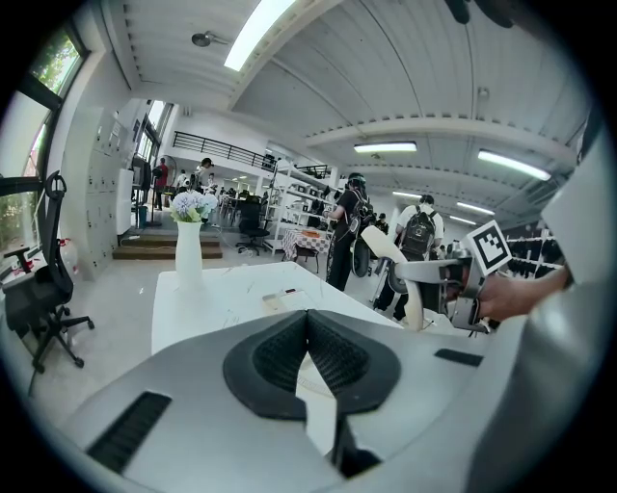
true distance the spot at pixel 370,117 to the spot at pixel 418,160 - 176 centimeters
the spot at pixel 304,116 or the spot at pixel 370,117 in front - the spot at pixel 370,117
the spot at pixel 334,175 range from camera - 436 centimeters
